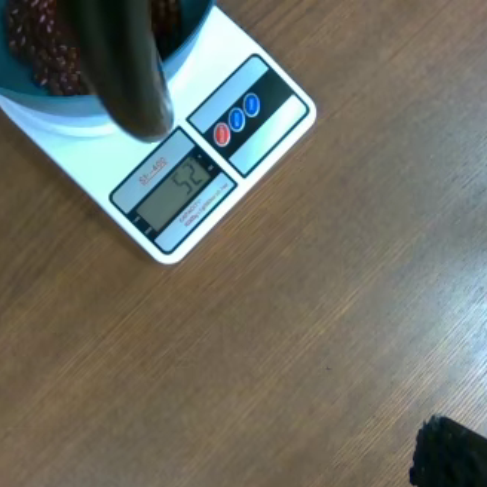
Prompt: Left/right offset of the blue button near (250, 103) with respect to the end effector?
Response: It's 3.4 centimetres to the right.

Prompt: Left/right offset of the scale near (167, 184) with respect to the end effector?
Response: It's 2.2 centimetres to the left.

Prompt: The blue button near (250, 103): still ahead of the fingertips after they advance 20 centimetres in the direction they face?
Response: Yes.

